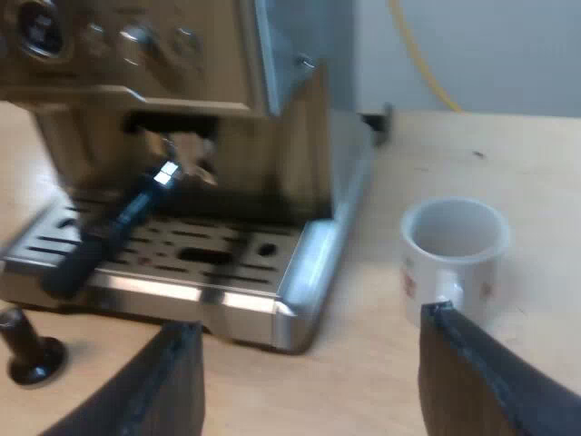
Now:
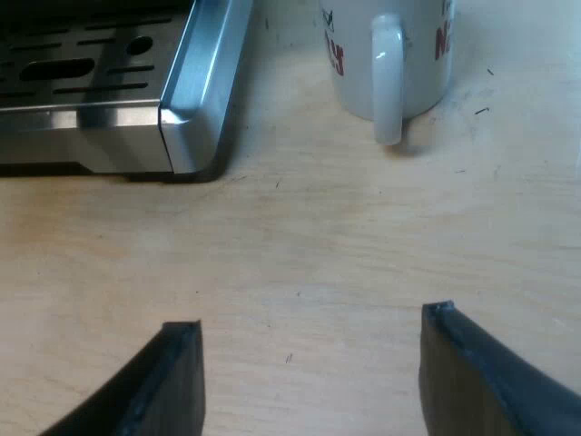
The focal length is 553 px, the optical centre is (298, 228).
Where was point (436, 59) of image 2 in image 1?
[480, 299]
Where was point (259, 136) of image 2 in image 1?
[338, 326]
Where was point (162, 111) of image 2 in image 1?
[277, 302]
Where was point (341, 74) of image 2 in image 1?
[410, 296]
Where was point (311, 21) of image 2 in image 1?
[388, 241]
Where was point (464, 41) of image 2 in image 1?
[504, 281]
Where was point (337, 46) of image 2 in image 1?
[410, 280]
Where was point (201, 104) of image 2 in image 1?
[306, 302]
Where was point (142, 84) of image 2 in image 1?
[265, 280]
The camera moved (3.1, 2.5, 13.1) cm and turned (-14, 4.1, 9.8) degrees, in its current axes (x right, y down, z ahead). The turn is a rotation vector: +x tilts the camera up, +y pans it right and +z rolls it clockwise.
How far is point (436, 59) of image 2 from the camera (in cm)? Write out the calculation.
In image 1: (480, 299)
Lens distortion: small
With the camera's turn undone = (480, 299) rotated by (14, -4.1, -9.8) degrees = (436, 135)
Disparity in y = 135 - 59 = 76 px
Pixels from centre = 135 - 228 = -93 px
Depth = (focal length × move down - pixels from centre × move ahead) / disparity = (553 × 2.5 - (-93) × 13.1) / 76 = (1382.5 - (-1218.3)) / 76 = 2600.8 / 76 = 34.2 cm
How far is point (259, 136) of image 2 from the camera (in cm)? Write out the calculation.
In image 1: (338, 326)
Lens distortion: small
With the camera's turn undone = (338, 326) rotated by (14, -4.1, -9.8) degrees = (302, 186)
Disparity in y = 186 - 136 = 50 px
Pixels from centre = 186 - 228 = -42 px
Depth = (focal length × move down - pixels from centre × move ahead) / disparity = (553 × 2.5 - (-42) × 13.1) / 50 = (1382.5 - (-550.2)) / 50 = 1932.7 / 50 = 38.7 cm
